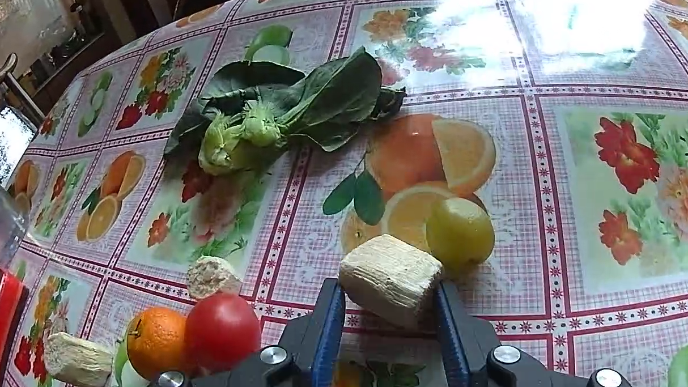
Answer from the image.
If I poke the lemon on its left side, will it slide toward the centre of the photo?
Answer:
No
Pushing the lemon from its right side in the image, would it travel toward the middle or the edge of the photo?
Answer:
The middle
